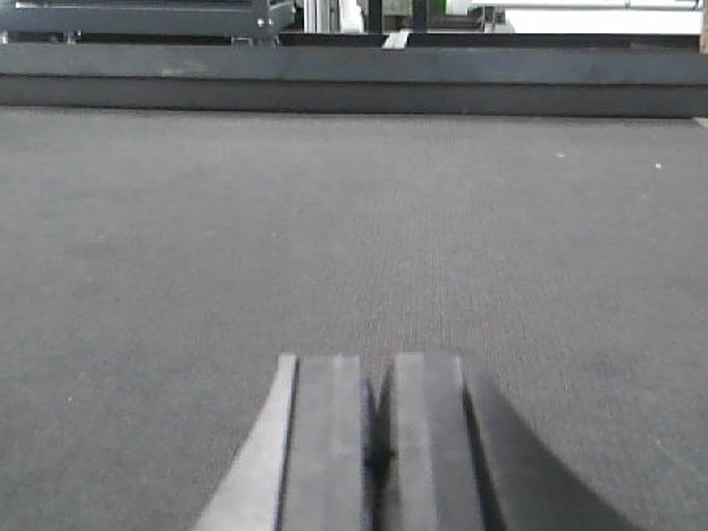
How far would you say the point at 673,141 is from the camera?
2.753ft

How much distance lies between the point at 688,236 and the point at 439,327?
0.808ft

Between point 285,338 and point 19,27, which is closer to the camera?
point 285,338

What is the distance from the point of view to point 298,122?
94.2cm

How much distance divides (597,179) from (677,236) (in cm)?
14.4

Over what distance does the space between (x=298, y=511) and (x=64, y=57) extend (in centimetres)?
103.4

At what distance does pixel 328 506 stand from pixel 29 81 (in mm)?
1056

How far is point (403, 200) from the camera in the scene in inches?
27.01

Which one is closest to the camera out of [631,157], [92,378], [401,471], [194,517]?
[401,471]

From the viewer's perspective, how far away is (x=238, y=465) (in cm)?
9.4

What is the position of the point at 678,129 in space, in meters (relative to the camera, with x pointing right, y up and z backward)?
(0.372, 0.156, -0.886)

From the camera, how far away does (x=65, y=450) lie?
37.4 cm

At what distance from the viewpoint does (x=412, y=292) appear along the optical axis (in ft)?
1.704

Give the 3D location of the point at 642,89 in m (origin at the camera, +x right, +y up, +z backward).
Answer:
(0.348, 0.212, -0.929)

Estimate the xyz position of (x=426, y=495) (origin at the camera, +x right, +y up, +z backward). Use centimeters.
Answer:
(0.8, -2.4, -8.6)

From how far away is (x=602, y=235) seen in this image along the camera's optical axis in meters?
0.605

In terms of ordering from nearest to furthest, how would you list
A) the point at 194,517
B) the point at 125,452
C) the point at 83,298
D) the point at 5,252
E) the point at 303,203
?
the point at 194,517
the point at 125,452
the point at 83,298
the point at 5,252
the point at 303,203

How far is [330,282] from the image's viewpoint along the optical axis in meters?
0.535

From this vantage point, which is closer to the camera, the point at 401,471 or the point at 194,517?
the point at 401,471

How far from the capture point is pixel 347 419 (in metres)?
0.098

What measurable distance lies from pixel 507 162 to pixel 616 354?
370 millimetres

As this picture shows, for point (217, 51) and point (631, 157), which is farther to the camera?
point (217, 51)

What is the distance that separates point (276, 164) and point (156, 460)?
1.528 ft
